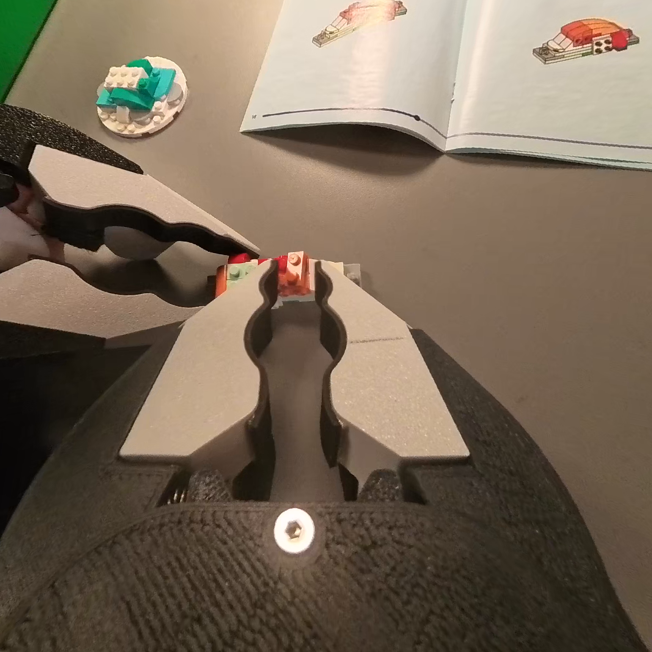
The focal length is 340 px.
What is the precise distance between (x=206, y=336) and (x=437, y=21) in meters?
0.23

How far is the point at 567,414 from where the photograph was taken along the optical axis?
15.8cm

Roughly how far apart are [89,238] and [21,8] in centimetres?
23.8

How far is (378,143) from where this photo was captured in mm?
189

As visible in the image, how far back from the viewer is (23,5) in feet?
0.70

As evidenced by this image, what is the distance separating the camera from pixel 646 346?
6.31 inches

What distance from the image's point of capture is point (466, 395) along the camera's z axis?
3.18 inches

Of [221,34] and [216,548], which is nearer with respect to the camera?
[216,548]

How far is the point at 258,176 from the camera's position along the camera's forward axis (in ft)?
0.63

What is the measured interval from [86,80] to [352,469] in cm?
30.8

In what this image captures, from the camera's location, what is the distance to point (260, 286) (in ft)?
0.37

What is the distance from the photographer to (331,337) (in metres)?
0.11

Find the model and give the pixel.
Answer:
(238, 274)

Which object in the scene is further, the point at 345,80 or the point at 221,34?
the point at 221,34

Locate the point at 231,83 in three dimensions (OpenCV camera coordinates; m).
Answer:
(-0.063, -0.160, 0.206)

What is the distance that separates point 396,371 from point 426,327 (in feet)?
0.29

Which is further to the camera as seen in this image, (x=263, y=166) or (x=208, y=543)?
(x=263, y=166)

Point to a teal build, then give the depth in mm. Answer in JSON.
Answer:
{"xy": [141, 90], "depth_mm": 192}

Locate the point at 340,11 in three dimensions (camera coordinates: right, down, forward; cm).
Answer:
(0.8, -19.2, 19.1)

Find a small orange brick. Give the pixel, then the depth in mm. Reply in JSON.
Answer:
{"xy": [293, 277], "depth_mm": 145}
